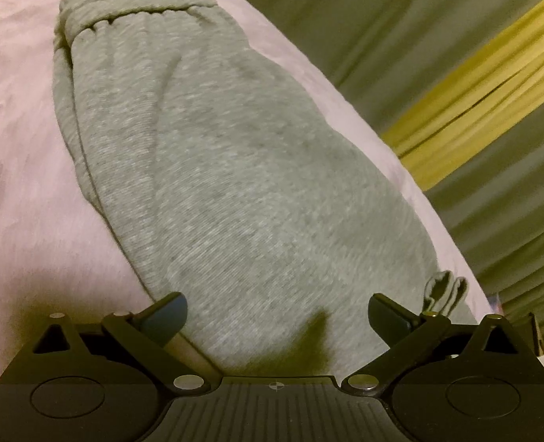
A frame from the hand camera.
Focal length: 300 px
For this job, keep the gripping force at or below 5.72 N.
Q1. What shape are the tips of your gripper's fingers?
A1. The fingertips are rounded.

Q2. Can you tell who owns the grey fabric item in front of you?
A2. No, I can't tell from the photo.

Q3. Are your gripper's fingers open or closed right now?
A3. My gripper is open, with its two fingers spread apart.

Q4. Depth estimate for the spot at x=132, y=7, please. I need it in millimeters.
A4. It's roughly 135 mm from the lens.

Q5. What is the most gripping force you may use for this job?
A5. I may use at most 5.72 N of gripping force.

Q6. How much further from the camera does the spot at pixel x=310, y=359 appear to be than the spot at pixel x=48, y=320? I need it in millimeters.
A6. Roughly 82 mm.

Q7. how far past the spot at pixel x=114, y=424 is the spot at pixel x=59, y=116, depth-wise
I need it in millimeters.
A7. That's about 89 mm.

